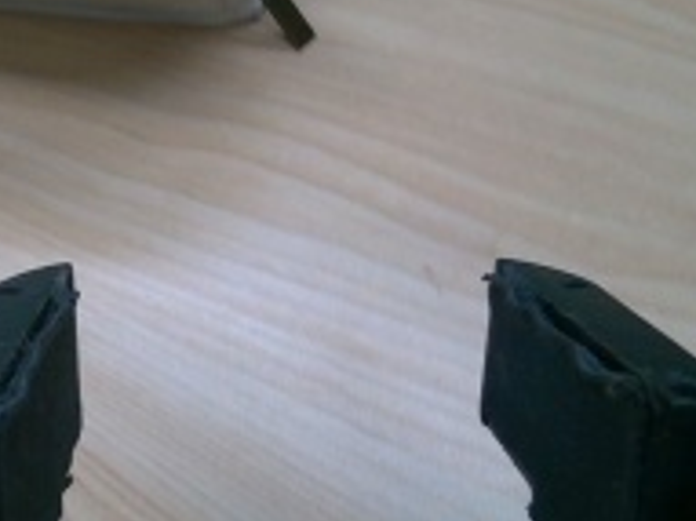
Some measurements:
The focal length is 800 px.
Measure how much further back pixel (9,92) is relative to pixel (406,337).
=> About 53 millimetres
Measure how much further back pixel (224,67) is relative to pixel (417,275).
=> About 48 millimetres
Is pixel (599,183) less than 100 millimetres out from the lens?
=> No
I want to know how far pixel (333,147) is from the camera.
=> About 237 millimetres
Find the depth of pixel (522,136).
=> About 241 millimetres
